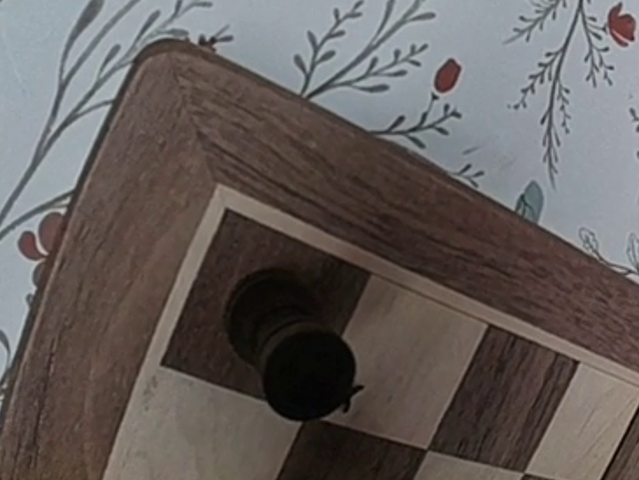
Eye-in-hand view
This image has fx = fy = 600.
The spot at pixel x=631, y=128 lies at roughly 15 centimetres from the camera.
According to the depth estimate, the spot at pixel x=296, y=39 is 13 centimetres from the camera.
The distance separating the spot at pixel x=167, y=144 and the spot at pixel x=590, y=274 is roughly 9 centimetres.
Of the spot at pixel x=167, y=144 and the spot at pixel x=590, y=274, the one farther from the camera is the spot at pixel x=590, y=274.
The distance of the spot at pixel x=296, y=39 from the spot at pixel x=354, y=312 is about 6 centimetres.
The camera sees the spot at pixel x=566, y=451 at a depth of 13 centimetres.
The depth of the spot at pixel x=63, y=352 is 10 centimetres.
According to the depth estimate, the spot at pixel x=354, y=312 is 11 centimetres from the camera.
